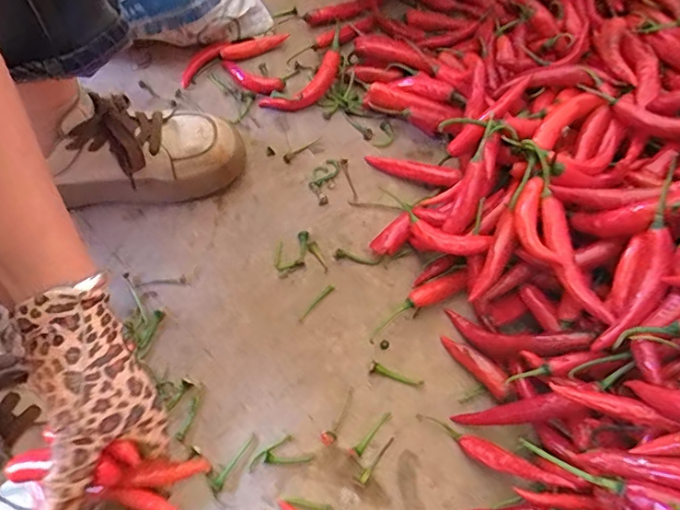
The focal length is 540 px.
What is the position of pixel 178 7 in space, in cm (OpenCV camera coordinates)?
(-17.3, -26.6, 56.7)

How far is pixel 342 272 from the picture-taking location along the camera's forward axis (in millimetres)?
522

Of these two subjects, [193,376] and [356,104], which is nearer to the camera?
[193,376]

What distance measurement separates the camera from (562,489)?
1.295ft

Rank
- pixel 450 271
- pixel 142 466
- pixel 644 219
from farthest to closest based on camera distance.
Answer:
1. pixel 450 271
2. pixel 644 219
3. pixel 142 466

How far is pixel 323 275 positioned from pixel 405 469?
0.606 ft

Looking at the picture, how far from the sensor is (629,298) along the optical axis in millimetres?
409

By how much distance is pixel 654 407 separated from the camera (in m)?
0.348

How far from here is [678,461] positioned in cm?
32.7

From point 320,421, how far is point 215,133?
0.960ft

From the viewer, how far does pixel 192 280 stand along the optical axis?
518 mm

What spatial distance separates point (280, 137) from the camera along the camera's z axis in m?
0.593

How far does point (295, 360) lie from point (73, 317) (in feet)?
0.741

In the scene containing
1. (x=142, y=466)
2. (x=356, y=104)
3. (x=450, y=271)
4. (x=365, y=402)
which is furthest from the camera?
(x=356, y=104)

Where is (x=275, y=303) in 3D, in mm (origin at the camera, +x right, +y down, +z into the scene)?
(-61, 46, 506)

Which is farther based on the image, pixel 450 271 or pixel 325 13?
pixel 325 13

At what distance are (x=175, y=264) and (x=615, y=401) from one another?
0.387 meters

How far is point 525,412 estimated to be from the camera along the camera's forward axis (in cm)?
43.5

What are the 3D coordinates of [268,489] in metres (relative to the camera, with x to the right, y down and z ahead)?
(-0.059, 0.190, 0.434)

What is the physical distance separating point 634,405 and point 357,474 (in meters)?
0.208

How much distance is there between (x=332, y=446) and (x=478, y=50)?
452 millimetres

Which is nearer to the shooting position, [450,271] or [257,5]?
[450,271]

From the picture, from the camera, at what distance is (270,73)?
63.1cm
